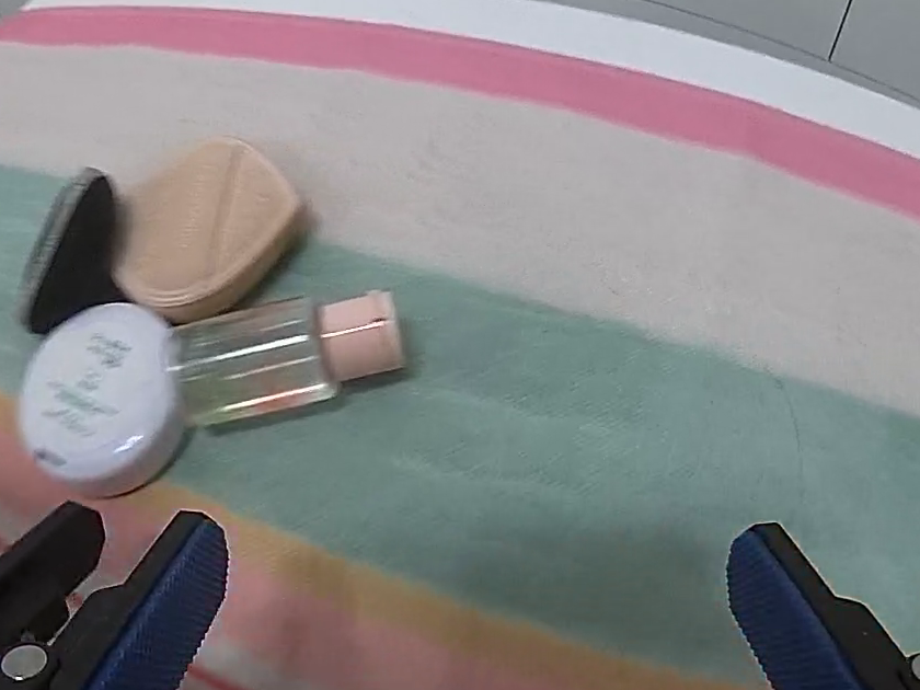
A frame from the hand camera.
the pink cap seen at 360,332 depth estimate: 0.162 m
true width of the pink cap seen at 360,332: 0.019 m
